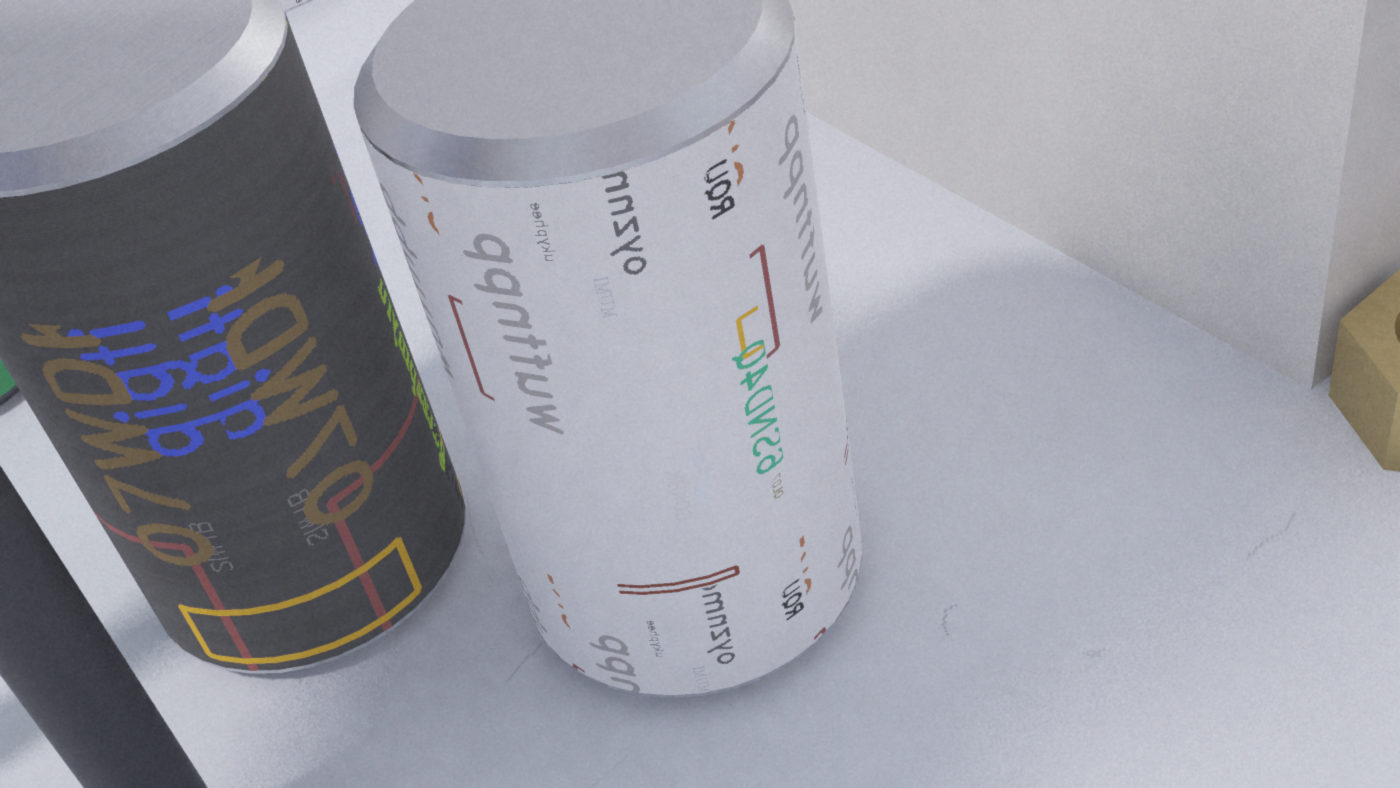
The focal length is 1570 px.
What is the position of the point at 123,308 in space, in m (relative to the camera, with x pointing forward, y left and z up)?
(0.243, 0.089, 0.013)

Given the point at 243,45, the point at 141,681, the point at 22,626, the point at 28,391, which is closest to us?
the point at 22,626

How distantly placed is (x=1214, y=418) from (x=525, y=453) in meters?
0.150

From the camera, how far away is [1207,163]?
312mm

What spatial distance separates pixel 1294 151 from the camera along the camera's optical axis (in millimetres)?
292

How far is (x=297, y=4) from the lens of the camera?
519 mm

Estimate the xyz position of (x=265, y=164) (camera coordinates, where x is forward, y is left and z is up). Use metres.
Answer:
(0.245, 0.068, 0.036)

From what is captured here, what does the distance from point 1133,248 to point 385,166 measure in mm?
185

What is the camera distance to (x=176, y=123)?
0.760 feet

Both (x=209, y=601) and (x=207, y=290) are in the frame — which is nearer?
(x=207, y=290)

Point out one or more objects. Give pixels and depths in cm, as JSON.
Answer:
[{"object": "can", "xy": [630, 318], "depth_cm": 22.4}]

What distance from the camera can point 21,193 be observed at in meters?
0.228

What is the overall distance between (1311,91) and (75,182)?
208mm

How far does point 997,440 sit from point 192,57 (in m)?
0.174

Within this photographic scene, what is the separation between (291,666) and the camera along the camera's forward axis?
0.991 feet

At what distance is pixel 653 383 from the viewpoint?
9.18 inches

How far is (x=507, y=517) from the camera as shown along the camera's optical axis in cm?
27.1

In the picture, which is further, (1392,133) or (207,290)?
(1392,133)
